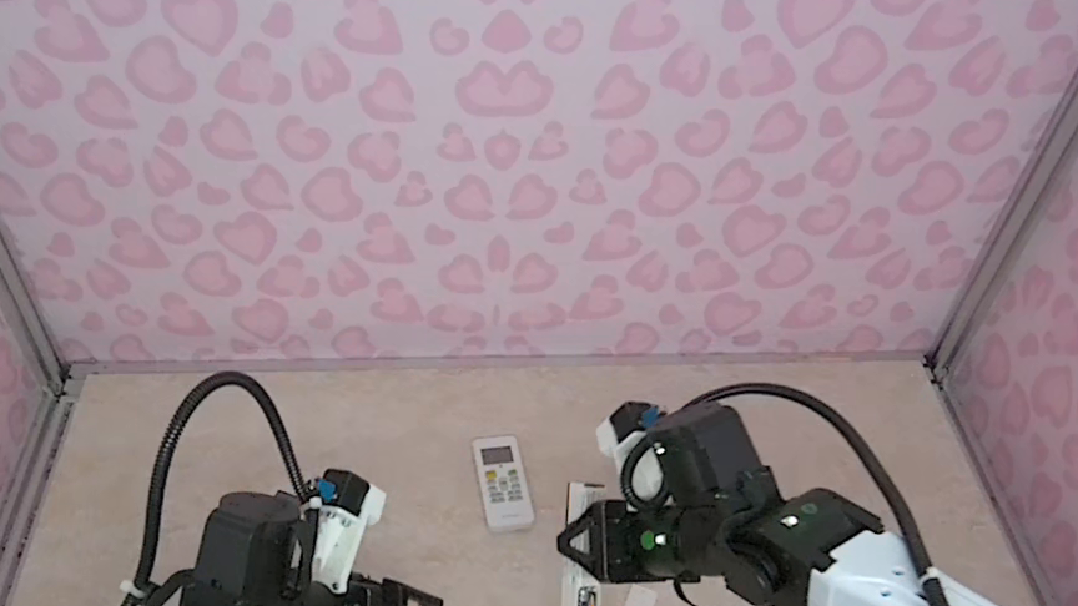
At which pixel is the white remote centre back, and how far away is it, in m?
(502, 473), 1.100 m
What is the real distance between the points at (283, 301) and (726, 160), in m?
0.56
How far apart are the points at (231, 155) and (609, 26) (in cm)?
42.4
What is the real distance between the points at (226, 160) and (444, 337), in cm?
35.5
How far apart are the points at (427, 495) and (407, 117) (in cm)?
42.6
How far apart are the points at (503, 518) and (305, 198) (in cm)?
43.2
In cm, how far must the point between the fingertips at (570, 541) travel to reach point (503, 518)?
22.3
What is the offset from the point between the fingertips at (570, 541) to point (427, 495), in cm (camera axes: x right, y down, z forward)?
-13.6, -2.7, 26.7
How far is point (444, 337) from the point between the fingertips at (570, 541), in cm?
46.3
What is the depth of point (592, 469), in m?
1.13
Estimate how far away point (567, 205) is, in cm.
108.5
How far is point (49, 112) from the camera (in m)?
0.98
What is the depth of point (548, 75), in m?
0.97
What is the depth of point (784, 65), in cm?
96.8
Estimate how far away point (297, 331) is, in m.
1.22
